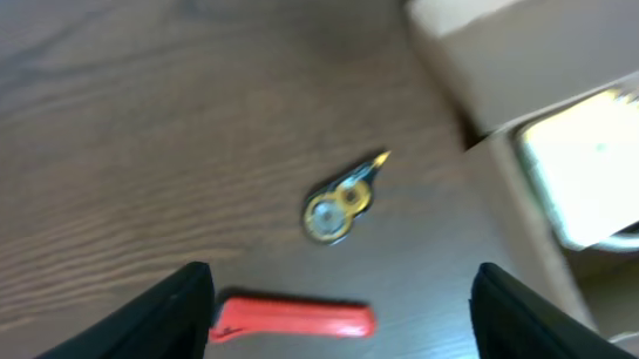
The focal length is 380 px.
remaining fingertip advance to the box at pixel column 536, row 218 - 11.2 centimetres
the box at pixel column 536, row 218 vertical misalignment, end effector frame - 6.3 centimetres down
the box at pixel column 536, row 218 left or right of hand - right
